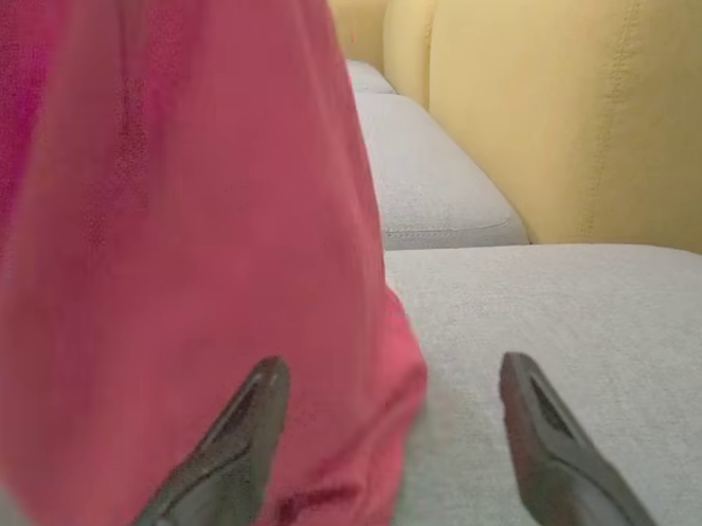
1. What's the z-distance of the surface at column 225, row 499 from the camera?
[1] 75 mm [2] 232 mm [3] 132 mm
1
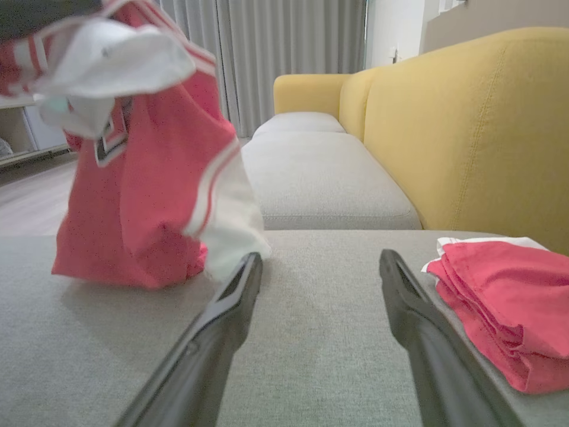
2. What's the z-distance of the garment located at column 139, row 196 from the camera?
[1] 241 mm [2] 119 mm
1
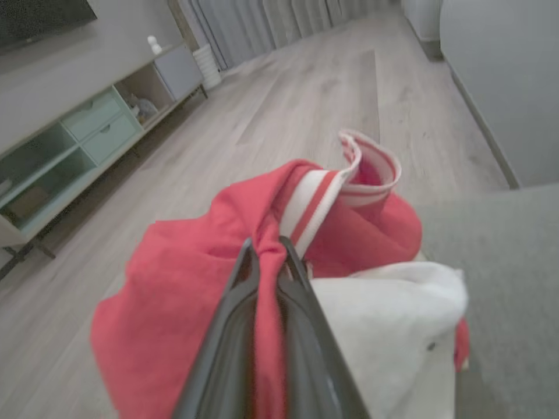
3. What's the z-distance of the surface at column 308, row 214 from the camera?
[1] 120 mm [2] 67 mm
1
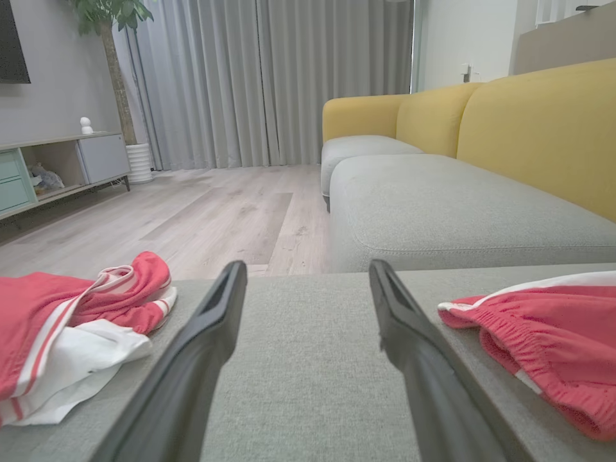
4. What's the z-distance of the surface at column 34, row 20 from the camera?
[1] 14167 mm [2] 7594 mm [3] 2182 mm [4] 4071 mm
3
